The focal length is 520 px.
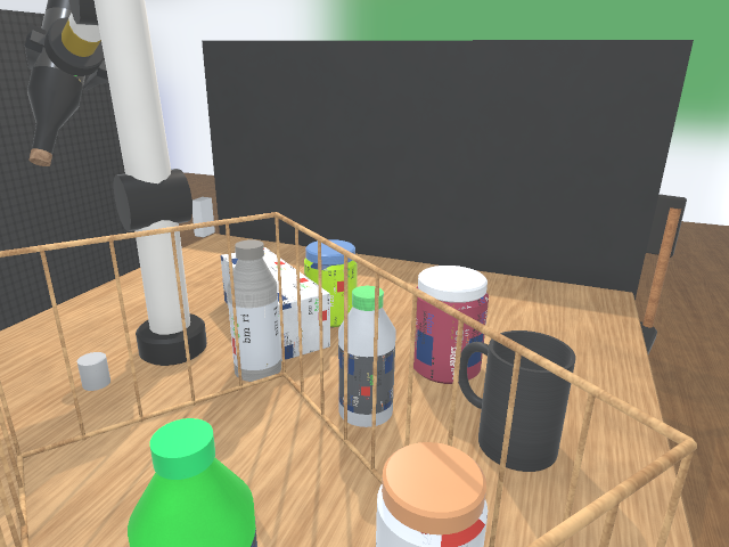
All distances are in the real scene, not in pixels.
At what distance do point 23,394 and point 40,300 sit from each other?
1.19 meters

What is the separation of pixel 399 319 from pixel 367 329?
0.26 m

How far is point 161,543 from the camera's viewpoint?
0.825 ft

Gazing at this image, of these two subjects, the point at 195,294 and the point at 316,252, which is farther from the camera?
the point at 195,294

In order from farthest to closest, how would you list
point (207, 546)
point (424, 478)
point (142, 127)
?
point (142, 127) > point (424, 478) > point (207, 546)

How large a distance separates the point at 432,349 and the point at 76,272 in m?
1.50

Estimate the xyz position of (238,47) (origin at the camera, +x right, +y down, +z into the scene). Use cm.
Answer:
(-23.5, -42.2, 97.8)

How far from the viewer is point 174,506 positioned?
253 mm

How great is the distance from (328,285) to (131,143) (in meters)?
0.29

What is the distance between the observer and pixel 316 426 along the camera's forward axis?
1.711 feet

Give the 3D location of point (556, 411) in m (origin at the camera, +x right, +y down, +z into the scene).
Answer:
(0.164, 0.118, 0.449)

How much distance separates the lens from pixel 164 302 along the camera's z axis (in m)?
0.61

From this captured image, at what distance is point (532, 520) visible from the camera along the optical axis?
418mm

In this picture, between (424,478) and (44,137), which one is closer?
(424,478)

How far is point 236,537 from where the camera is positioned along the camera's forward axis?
10.39 inches

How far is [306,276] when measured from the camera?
0.70 meters

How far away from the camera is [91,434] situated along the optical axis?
0.50 metres

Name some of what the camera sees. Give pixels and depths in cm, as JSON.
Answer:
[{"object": "cylinder", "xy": [93, 370], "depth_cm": 56.6}, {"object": "bottle", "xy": [254, 313], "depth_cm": 56.3}, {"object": "jar", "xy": [431, 498], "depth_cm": 27.3}]
